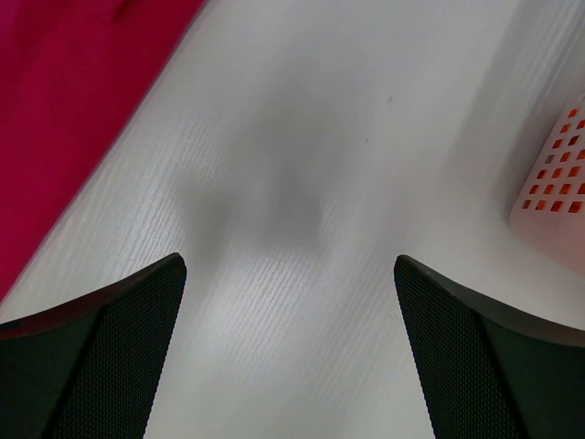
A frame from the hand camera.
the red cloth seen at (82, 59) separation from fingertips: 148 millimeters
